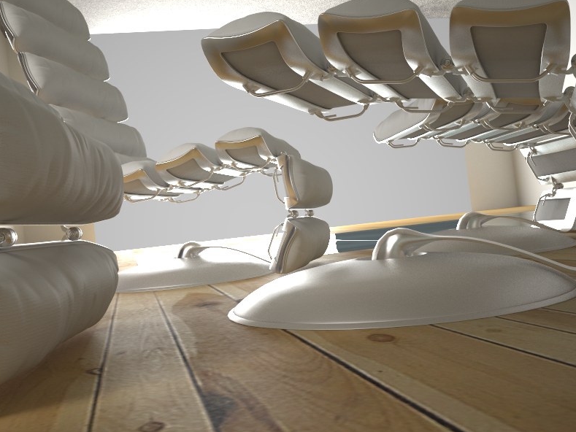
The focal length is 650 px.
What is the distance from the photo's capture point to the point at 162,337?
2.92 ft

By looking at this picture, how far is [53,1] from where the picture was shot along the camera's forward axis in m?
1.99

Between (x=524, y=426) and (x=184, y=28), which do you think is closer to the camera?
(x=524, y=426)

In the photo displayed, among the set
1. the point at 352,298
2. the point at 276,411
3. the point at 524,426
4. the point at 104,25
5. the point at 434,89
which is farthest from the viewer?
the point at 104,25

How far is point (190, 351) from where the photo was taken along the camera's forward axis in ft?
2.52

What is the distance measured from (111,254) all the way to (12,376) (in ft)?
1.41

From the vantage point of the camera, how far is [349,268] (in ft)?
3.21

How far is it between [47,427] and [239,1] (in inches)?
259

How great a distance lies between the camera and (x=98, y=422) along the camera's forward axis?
1.66 feet

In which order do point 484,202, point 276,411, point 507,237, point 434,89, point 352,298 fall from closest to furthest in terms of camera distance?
1. point 276,411
2. point 352,298
3. point 434,89
4. point 507,237
5. point 484,202

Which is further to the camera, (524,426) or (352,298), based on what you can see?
(352,298)

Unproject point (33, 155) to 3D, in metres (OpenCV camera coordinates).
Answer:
(-0.23, -0.05, 0.57)

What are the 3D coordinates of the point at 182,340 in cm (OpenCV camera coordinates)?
(-14, 16, 85)

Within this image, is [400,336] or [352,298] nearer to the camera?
[400,336]

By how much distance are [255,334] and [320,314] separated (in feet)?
0.29

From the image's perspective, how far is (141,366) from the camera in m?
0.71

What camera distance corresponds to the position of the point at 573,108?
109cm

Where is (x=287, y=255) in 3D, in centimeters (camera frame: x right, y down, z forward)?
(0, 10, 157)

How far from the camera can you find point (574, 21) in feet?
23.0

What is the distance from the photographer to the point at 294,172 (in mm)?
1564

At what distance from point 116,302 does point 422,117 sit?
874mm

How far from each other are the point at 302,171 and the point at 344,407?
3.67 feet

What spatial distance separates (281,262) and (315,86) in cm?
61
